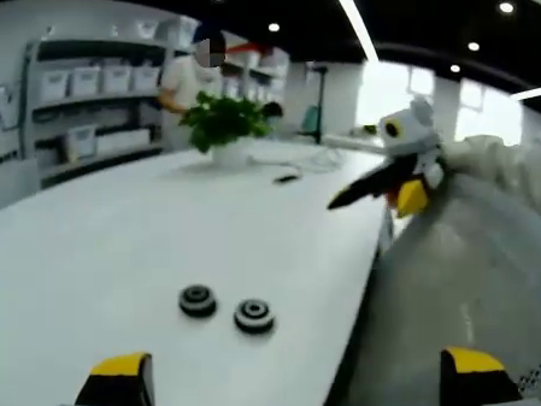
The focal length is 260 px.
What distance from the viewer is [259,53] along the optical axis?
3746 millimetres

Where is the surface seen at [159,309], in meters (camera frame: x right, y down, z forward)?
(-0.134, 0.120, 0.265)

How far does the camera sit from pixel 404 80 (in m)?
4.344

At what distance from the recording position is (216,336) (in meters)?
0.233

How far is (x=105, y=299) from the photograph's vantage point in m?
0.266

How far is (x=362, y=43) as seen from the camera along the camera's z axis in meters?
3.736

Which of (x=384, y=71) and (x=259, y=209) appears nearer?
(x=259, y=209)

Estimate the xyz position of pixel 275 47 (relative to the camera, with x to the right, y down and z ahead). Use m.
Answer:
(0.027, -2.965, 4.240)

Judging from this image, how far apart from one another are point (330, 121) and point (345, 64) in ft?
4.352

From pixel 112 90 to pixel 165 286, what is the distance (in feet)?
7.493

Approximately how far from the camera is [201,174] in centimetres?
89.8

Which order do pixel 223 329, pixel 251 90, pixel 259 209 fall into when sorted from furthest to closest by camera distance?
pixel 251 90
pixel 259 209
pixel 223 329

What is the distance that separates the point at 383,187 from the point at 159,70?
8.635 ft

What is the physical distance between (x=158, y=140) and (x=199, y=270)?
2.786 metres

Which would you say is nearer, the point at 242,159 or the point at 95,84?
the point at 242,159

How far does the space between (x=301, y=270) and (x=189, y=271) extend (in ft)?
0.527

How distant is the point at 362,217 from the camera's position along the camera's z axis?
1.851ft

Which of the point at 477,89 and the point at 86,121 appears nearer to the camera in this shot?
the point at 86,121

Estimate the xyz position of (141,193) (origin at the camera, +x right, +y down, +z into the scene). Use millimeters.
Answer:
(-377, -37, 685)

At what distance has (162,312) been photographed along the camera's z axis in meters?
0.259

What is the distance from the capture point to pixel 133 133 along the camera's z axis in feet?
7.870

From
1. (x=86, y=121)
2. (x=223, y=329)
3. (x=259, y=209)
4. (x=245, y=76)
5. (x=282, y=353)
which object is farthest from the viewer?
(x=245, y=76)

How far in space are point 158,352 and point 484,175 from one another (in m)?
0.452
